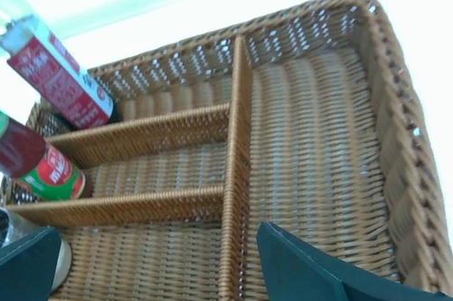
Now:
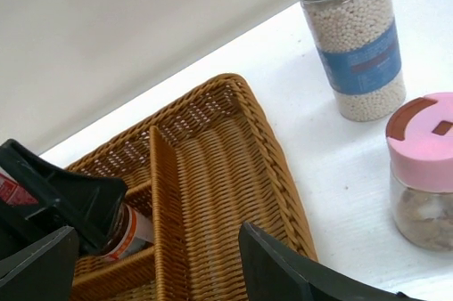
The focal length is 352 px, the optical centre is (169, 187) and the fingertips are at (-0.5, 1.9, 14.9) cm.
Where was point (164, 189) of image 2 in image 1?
[242, 118]
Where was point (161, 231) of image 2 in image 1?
[235, 169]
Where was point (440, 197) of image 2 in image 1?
out of view
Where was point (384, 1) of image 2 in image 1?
out of view
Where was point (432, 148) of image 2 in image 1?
out of view
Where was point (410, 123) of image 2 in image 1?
out of view
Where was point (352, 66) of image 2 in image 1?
out of view
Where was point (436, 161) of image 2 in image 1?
out of view
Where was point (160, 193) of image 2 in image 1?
[238, 123]
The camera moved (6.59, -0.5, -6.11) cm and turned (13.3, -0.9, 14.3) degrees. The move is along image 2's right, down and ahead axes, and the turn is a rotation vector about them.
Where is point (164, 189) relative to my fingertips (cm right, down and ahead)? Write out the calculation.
Same point in image 1: (242, 118)
Lens distortion: small
Corrected for the turn = (242, 118) rotated by (-13.3, 0.9, -14.3) degrees = (237, 183)
Shift in x = 237 - 164 = 73 px
Pixels from centre = 237 - 169 = 68 px
Depth = (focal length * move right - pixels from centre * move ahead) / shift = (352 * 6.59 - 68 * (-6.11)) / 73 = (2319.68 - (-415.48)) / 73 = 2735.16 / 73 = 37.5 cm
Right of the camera = (x - centre x) * depth / focal length = (164 - 169) * 37.5 / 352 = -0.5 cm
Down from the camera = (y - centre y) * depth / focal length = (189 - 187) * 37.5 / 352 = 0.2 cm
Offset = (right, down, depth) - fingertips = (-0.5, 0.2, 37.5) - (-0.5, 1.9, 14.9) = (0.0, -1.7, 22.6) cm
If I closed now, would that point be between the fingertips? no
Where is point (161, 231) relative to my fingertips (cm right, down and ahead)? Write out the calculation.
Same point in image 1: (235, 169)
Lens distortion: small
Corrected for the turn = (235, 169) rotated by (-13.3, 0.9, -14.3) degrees = (245, 234)
Shift in x = 245 - 161 = 84 px
Pixels from centre = 245 - 169 = 76 px
Depth = (focal length * move right - pixels from centre * move ahead) / shift = (352 * 6.59 - 76 * (-6.11)) / 84 = (2319.68 - (-464.36)) / 84 = 2784.04 / 84 = 33.1 cm
Right of the camera = (x - centre x) * depth / focal length = (161 - 169) * 33.1 / 352 = -0.8 cm
Down from the camera = (y - centre y) * depth / focal length = (231 - 187) * 33.1 / 352 = 4.1 cm
Offset = (right, down, depth) - fingertips = (-0.8, 4.1, 33.1) - (-0.5, 1.9, 14.9) = (-0.3, 2.2, 18.2) cm
If I closed now, would that point be between the fingertips? no
